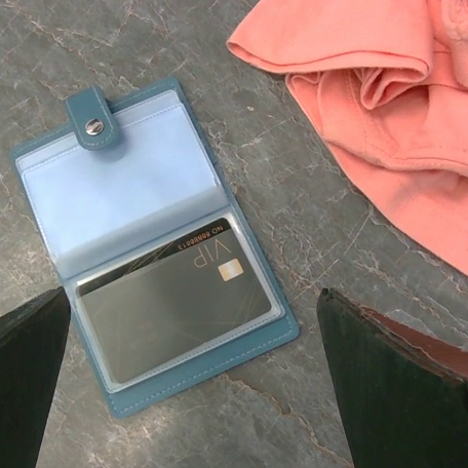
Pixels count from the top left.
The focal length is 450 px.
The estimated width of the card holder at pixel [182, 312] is 10.1 cm.
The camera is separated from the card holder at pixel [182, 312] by 22.2 cm.
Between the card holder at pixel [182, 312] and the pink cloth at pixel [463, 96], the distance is 16.8 cm.
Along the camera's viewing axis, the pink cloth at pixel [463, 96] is 20.6 cm out.
